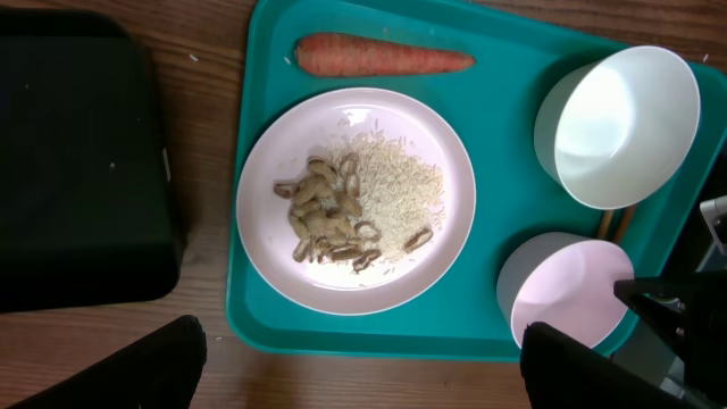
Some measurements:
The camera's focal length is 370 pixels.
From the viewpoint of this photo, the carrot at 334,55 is 24.0 cm away.
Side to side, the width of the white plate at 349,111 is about 18.5 cm.
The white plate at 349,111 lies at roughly 27.2 cm from the camera.
